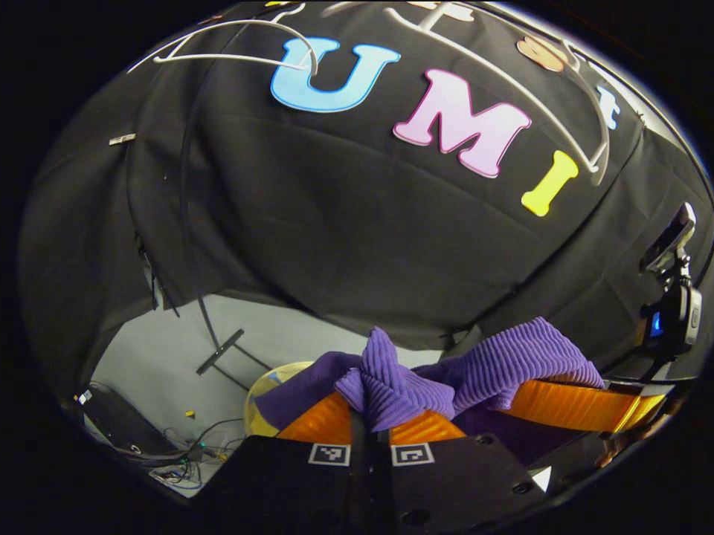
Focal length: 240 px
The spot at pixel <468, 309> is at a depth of 1.004 metres.
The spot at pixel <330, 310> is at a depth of 1.129 metres.
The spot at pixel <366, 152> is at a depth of 0.593 metres.
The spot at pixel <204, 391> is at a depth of 0.798 metres.
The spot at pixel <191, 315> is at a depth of 1.045 metres.
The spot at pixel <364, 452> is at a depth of 0.067 metres.
